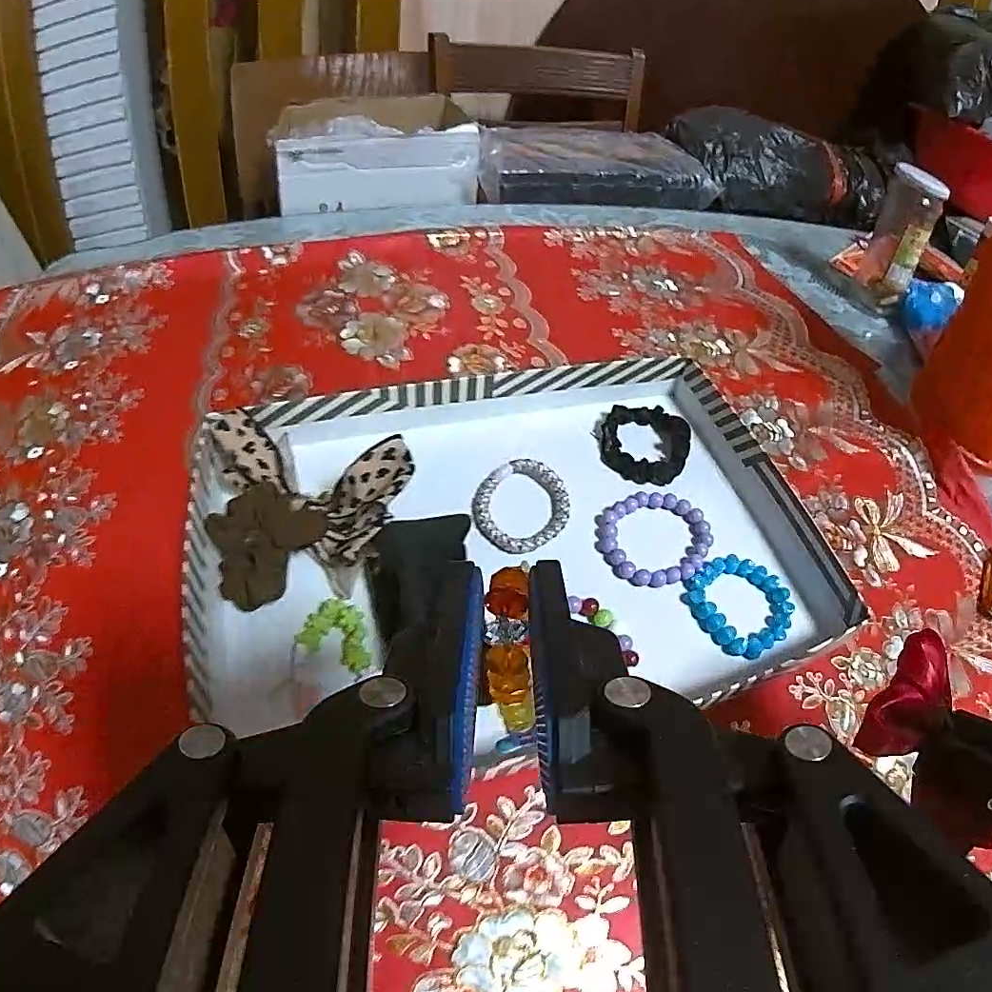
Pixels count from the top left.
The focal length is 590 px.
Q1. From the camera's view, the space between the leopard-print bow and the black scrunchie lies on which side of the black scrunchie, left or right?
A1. left

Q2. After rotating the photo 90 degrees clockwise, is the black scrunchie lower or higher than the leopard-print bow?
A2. lower

